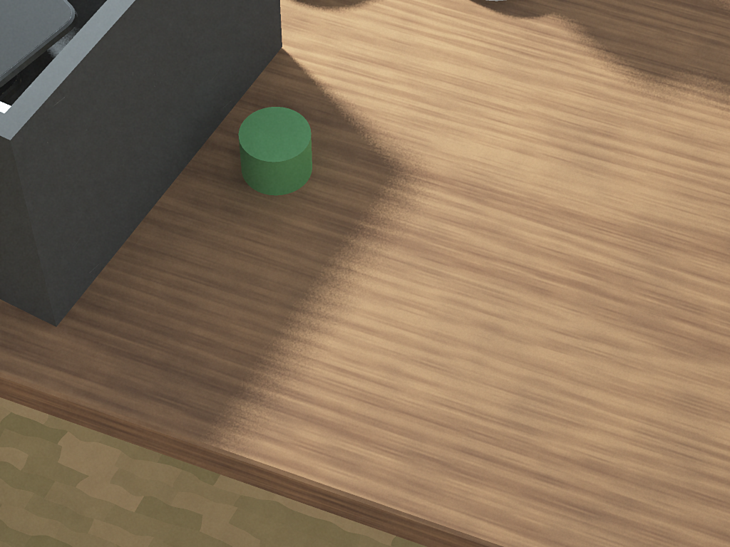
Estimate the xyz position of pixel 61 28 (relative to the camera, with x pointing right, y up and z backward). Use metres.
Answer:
(-0.191, 0.154, -1.105)

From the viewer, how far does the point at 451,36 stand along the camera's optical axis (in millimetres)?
1178

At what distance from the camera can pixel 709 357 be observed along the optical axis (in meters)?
1.027

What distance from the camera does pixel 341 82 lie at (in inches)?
45.43

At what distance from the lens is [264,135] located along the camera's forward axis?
108.4cm

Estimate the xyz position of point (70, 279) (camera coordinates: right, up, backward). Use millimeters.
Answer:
(-172, -4, -1029)

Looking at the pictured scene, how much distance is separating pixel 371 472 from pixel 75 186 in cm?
23.1

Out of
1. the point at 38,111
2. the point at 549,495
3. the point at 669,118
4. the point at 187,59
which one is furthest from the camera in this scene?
the point at 669,118

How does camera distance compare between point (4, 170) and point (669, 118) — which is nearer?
point (4, 170)

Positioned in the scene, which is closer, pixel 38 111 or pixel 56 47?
pixel 38 111

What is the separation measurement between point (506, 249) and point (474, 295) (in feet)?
0.133

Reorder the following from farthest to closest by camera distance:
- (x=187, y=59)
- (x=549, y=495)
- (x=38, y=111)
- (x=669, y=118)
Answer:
(x=669, y=118)
(x=187, y=59)
(x=549, y=495)
(x=38, y=111)

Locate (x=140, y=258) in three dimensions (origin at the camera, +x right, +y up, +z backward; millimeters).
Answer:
(-137, 9, -1069)

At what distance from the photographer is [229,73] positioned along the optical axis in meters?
1.111

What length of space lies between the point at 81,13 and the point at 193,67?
160 mm

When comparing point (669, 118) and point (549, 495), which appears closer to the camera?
point (549, 495)

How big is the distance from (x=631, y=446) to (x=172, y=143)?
0.334 m

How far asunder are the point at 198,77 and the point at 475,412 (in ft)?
0.878

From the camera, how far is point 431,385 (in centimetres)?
101.5

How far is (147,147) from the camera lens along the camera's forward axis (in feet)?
3.443

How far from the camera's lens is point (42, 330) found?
40.83 inches

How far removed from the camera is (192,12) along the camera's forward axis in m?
1.028

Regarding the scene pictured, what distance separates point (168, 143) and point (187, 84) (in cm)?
3.9
